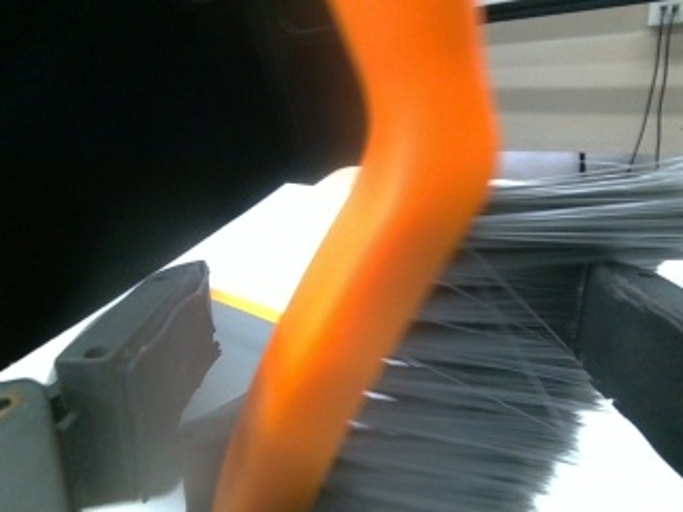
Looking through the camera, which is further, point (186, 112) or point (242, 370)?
point (186, 112)

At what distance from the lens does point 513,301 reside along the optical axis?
3.56 inches

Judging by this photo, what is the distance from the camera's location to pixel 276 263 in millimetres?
427

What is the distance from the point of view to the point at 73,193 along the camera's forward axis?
1.036 metres

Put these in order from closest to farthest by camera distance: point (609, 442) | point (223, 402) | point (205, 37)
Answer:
1. point (609, 442)
2. point (223, 402)
3. point (205, 37)

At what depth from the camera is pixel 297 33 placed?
51.53 inches

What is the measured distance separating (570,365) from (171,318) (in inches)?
3.05

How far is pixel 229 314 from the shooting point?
0.365 m

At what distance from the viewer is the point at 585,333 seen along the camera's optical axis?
0.297 feet

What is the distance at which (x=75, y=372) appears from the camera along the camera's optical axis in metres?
0.067

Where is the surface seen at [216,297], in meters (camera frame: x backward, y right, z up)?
(-0.389, -0.104, -0.035)

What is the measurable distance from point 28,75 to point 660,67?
143.6cm

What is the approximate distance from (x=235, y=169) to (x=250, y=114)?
190 millimetres

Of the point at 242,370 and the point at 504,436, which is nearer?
the point at 504,436

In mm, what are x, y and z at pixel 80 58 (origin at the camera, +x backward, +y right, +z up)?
(-1034, -580, 439)

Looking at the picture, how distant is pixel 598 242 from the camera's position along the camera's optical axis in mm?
87

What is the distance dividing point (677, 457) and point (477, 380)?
0.034 meters
